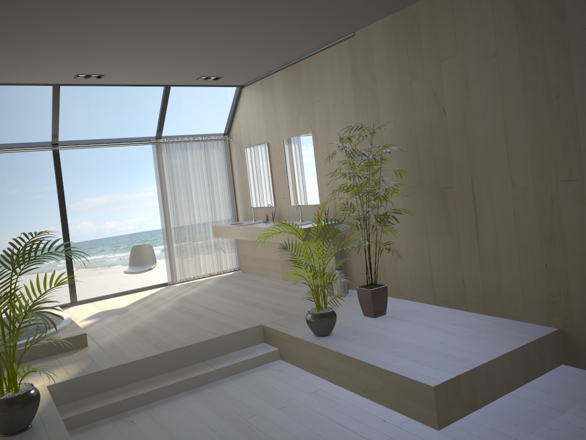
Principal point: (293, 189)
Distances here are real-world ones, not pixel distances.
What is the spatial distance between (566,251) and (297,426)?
2.23m

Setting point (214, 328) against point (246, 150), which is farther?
point (246, 150)

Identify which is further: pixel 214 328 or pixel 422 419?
pixel 214 328

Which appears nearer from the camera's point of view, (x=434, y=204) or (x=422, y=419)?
(x=422, y=419)

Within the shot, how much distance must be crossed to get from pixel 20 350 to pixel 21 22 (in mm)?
2723

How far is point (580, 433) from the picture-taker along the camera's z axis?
110 inches

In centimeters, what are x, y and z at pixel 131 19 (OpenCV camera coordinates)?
(-132, -139, 413)

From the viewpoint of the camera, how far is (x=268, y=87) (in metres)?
6.79

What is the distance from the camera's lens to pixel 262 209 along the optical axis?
7266 mm

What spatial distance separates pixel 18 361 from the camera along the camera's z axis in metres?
4.35

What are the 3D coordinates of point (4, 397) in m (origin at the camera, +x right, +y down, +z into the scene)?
(-1.68, 1.21, 2.95)

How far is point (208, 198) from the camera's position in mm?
7593

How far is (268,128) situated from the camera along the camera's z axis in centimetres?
690

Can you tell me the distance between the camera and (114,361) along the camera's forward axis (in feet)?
13.5

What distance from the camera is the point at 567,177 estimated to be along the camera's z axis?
3556 mm

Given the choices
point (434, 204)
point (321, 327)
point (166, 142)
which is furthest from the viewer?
point (166, 142)

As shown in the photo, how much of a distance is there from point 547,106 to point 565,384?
1.92 m

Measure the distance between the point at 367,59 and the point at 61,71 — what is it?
328cm

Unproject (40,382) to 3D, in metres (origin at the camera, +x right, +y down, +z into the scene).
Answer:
(-1.90, 1.46, 3.82)

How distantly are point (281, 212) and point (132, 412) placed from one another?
352cm

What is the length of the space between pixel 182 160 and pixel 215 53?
92.1 inches

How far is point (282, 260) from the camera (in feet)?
21.9

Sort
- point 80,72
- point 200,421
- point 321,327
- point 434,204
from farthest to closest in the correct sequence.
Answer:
1. point 80,72
2. point 434,204
3. point 321,327
4. point 200,421
